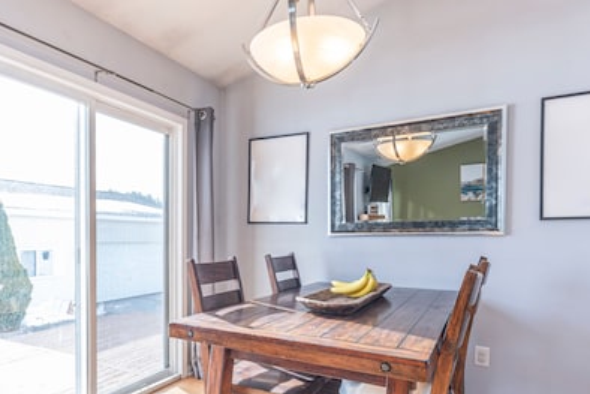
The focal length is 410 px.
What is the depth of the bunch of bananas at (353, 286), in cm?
208.6
